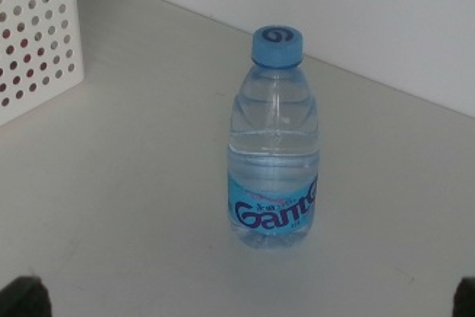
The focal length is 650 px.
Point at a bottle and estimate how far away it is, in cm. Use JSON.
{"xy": [273, 154], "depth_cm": 43.7}
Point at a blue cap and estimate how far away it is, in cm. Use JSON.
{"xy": [278, 38], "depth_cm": 40.9}
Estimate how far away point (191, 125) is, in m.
0.62
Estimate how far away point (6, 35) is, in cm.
57.4
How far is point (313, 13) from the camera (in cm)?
68.5
